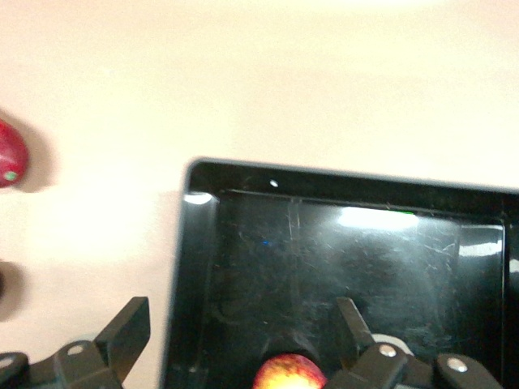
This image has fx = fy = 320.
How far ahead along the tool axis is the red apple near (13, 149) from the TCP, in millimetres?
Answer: Still 152 mm.
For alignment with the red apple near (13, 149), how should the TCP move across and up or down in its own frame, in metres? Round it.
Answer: Move 0.24 m to the left and 0.10 m up.
